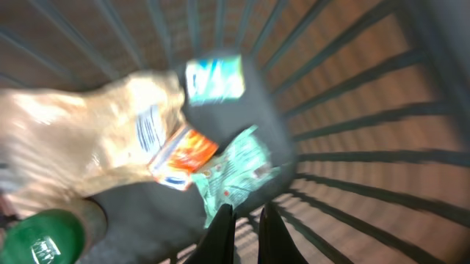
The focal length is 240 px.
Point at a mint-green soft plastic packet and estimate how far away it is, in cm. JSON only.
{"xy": [237, 171], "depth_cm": 32.3}
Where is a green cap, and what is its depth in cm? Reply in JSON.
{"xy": [45, 240], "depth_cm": 23.0}
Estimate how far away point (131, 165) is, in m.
0.302
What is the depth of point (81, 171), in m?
0.293
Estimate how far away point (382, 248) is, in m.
0.166
